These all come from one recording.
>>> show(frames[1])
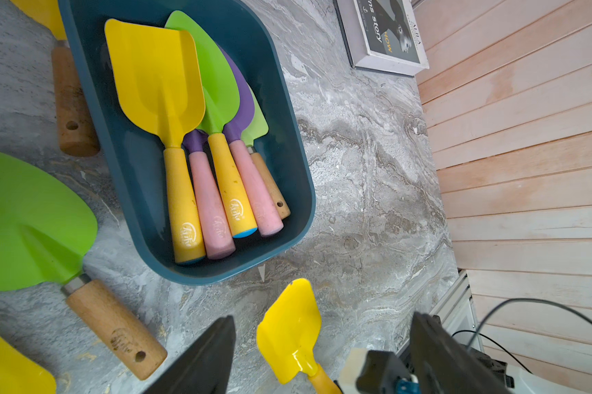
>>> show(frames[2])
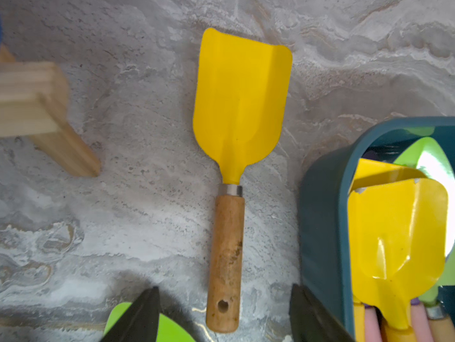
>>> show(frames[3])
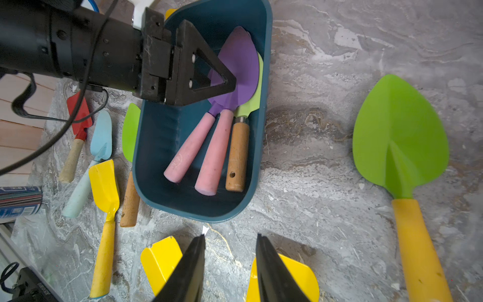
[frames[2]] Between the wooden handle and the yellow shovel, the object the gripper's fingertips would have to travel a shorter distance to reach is the wooden handle.
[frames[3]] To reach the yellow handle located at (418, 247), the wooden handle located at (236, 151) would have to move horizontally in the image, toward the right.
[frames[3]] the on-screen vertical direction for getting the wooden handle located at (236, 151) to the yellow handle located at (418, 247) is down
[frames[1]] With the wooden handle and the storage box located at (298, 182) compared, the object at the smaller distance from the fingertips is the storage box.
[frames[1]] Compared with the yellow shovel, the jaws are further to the right in the image.
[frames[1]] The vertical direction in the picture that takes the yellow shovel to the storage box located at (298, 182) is up.
